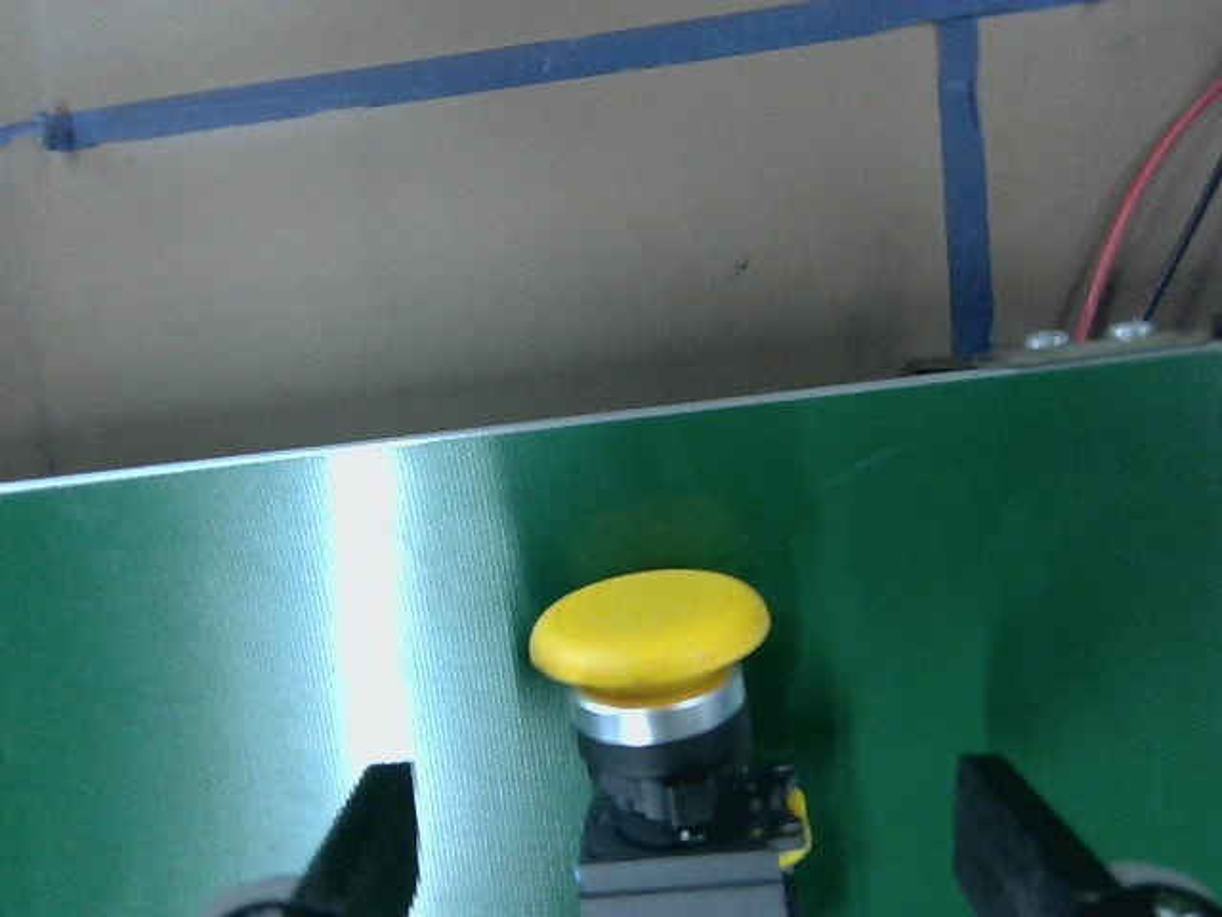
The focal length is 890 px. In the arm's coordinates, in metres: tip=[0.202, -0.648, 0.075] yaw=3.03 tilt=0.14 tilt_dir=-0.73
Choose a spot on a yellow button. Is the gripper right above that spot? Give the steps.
Yellow button: pixel (652, 639)
Going straight down, the gripper lands at: (680, 778)
Offset right in the picture ≈ -0.003 m
Offset up in the picture ≈ 0.029 m
Picture right, in the arm's axes = (cos(yaw), sin(yaw)) = (cos(3.03), sin(3.03)) = (-0.994, 0.111)
Picture up, in the arm's axes = (-sin(yaw), cos(yaw)) = (-0.111, -0.994)
Move = offset right × picture right + offset up × picture up = -0.003 × (-0.994, 0.111) + 0.029 × (-0.111, -0.994) = (0.000, -0.029) m
Target = tip + move = (0.202, -0.648) + (0.000, -0.029) = (0.202, -0.677) m
Length of the move = √(0.000² + (-0.029)²) = 0.029 m
Lined up (within 0.02 m)? 0.029 ≥ 0.02, so no
